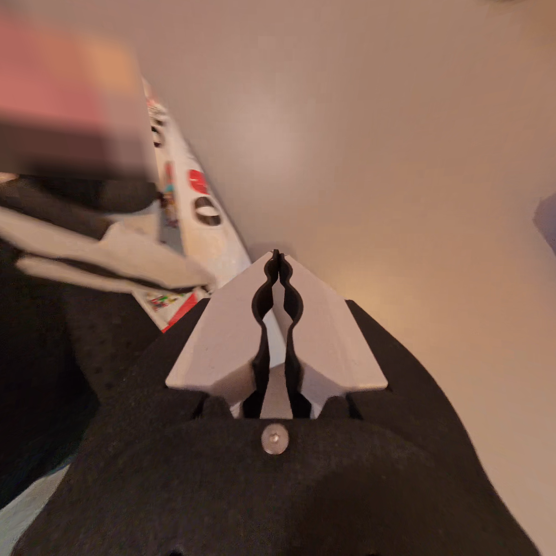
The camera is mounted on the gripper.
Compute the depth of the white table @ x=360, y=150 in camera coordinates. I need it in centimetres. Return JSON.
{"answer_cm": 23.5}
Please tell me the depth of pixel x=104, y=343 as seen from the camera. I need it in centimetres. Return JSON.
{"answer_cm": 25.3}
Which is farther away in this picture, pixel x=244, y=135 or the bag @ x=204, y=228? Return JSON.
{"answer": "pixel x=244, y=135"}
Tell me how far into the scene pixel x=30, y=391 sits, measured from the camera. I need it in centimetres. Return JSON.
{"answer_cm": 22.0}
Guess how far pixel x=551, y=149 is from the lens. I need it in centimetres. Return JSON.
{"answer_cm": 20.7}
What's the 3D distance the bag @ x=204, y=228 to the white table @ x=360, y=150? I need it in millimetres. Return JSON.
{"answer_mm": 178}
